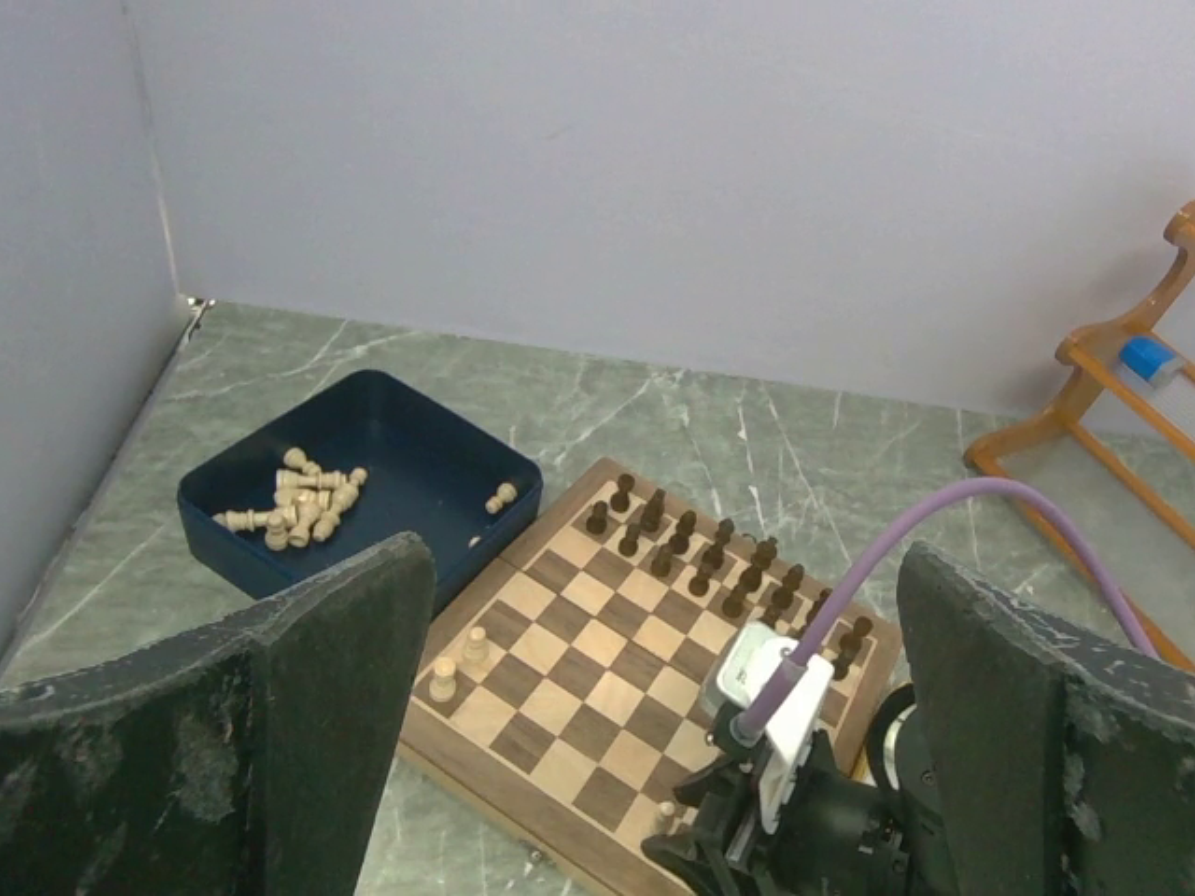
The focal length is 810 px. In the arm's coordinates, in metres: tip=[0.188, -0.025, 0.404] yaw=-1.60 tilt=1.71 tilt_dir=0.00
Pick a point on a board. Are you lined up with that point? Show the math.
Board: at (562, 742)
Going straight down, the gripper lands: below the image
Error right in the image ≈ 0.023 m
Error up in the image ≈ 0.149 m
Image right, in the arm's axes = (cos(yaw), sin(yaw)) = (cos(-1.60), sin(-1.60)) = (-0.029, -1.000)
Image up, in the arm's axes = (-sin(yaw), cos(yaw)) = (1.000, -0.029)
Move = error right · image right + error up · image up = 0.023 · (-0.029, -1.000) + 0.149 · (1.000, -0.029) = (0.148, -0.027) m
Target = tip + move = (0.188, -0.025) + (0.148, -0.027) = (0.336, -0.052) m
Distance to move = √(0.148² + (-0.027)²) = 0.150 m
Lined up (within 0.02 m)? 0.150 ≥ 0.02, so no
